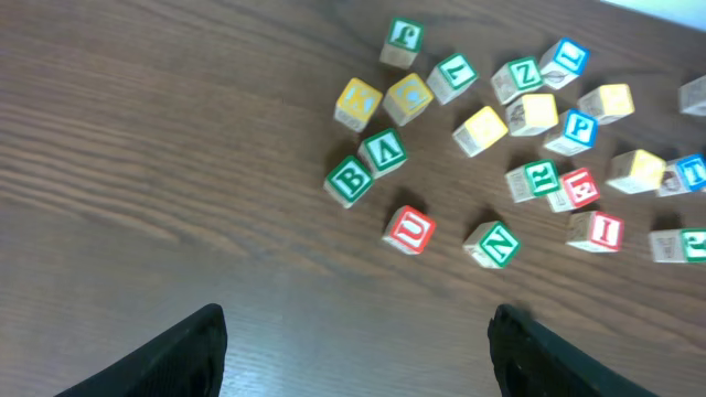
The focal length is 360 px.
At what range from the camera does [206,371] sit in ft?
0.28

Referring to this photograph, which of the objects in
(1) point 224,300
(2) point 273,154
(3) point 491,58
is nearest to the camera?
(1) point 224,300

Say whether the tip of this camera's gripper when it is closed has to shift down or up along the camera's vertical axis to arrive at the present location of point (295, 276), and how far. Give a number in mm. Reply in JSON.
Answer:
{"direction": "down", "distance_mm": 32}

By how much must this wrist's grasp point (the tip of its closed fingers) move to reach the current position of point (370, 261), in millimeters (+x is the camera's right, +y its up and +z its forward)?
(13, -21, 219)

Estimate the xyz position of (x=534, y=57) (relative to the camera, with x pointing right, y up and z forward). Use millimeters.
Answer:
(186, 147, 370)

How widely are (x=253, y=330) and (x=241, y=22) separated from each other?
279 mm

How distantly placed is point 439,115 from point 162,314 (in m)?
0.30

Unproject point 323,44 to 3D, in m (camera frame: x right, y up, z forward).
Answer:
(-0.031, 0.148, 0.343)

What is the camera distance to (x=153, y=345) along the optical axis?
7.0cm

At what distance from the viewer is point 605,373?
0.207 feet

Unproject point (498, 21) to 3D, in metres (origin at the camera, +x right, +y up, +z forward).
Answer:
(0.149, 0.186, 0.372)

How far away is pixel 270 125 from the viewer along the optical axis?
32.4 centimetres

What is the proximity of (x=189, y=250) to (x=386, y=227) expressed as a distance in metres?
0.17

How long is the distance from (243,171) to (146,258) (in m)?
0.11

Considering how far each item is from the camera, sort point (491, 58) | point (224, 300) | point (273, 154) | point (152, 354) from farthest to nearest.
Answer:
1. point (491, 58)
2. point (273, 154)
3. point (224, 300)
4. point (152, 354)

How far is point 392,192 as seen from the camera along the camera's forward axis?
12.89 inches

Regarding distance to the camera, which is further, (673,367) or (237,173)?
(673,367)

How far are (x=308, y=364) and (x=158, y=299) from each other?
0.436ft

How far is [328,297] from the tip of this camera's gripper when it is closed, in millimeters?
217

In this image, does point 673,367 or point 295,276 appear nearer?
point 295,276

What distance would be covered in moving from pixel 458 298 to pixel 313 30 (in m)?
0.28

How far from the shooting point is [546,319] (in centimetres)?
32.6

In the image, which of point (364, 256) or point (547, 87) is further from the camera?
point (547, 87)

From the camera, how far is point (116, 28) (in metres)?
0.32

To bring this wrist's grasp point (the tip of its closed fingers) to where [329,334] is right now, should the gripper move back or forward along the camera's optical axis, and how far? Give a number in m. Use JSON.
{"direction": "forward", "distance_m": 0.205}

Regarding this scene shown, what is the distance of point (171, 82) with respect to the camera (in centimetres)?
31.9

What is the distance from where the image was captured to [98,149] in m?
0.30
